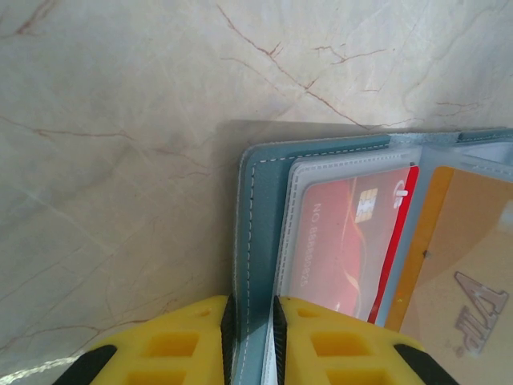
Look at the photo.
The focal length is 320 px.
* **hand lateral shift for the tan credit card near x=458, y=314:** right: 7 centimeters
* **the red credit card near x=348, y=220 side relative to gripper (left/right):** right
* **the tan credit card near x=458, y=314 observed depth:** 11 centimeters
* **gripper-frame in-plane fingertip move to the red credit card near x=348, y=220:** right: 3 centimeters and up: 2 centimeters
